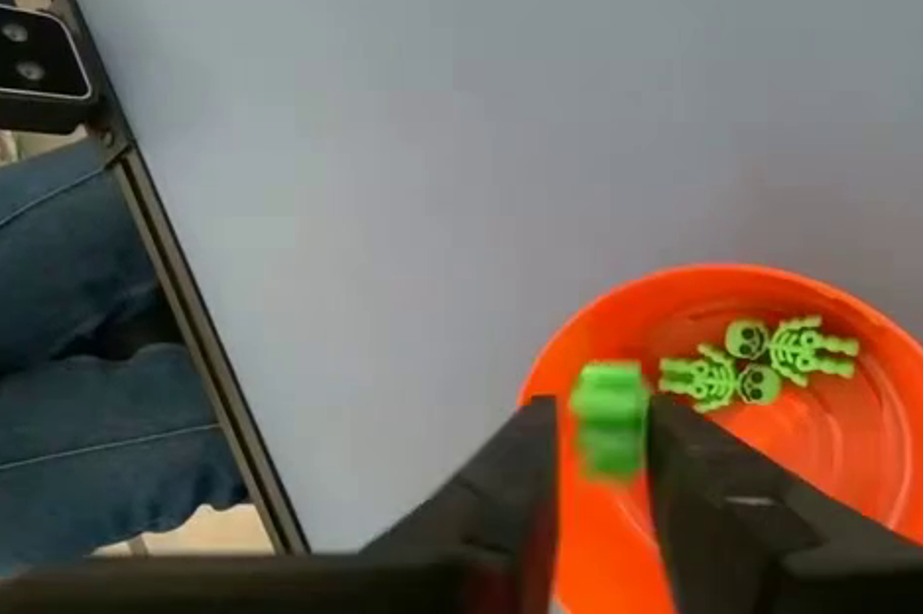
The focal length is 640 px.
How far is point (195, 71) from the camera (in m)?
0.276
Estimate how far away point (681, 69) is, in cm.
19.1
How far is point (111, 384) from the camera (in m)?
0.557
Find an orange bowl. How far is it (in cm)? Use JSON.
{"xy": [902, 437], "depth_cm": 17.7}
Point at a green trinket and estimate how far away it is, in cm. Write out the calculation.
Pixel: (607, 418)
Edges: (611, 361), (611, 481)
Apparent size = 481 - 361 = 120 px
True size ≈ 2.2 cm
Distance = focal length · true size / apparent size = 640 · 2.2 / 120 = 11.7 cm
